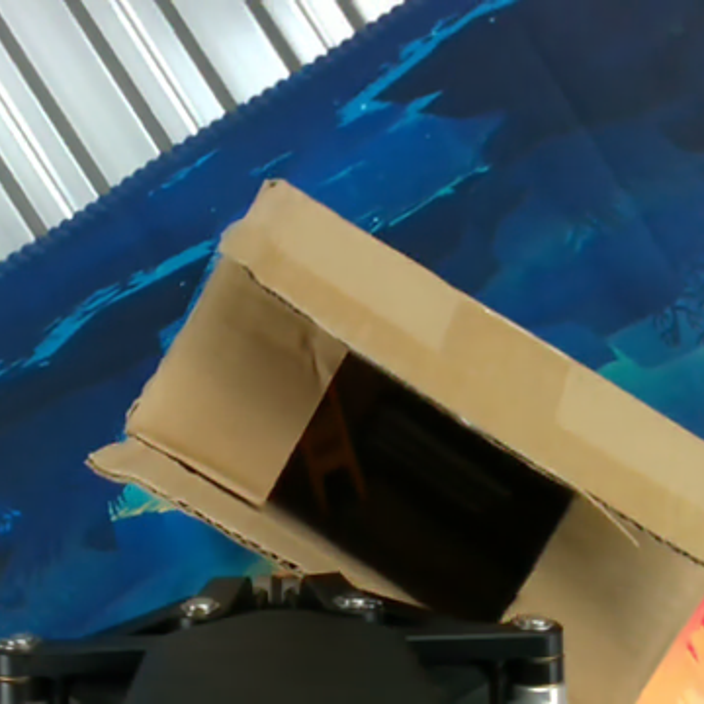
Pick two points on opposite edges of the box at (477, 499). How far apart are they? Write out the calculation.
Physical size ≈ 20.7 cm
Edges: (186, 323), (683, 624)
Size in pixels = √((683 - 186)² + (624 - 323)²) = 581 px
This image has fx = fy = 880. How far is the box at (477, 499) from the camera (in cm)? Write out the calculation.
Depth = focal length × physical size / size in pixels = 880 × 20.7 / 581 = 31.4 cm
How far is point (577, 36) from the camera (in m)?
0.46
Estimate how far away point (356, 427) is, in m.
0.43
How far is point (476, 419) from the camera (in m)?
0.28
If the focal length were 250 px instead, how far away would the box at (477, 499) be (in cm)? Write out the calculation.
Depth = focal length × physical size / size in pixels = 250 × 20.7 / 581 = 8.9 cm
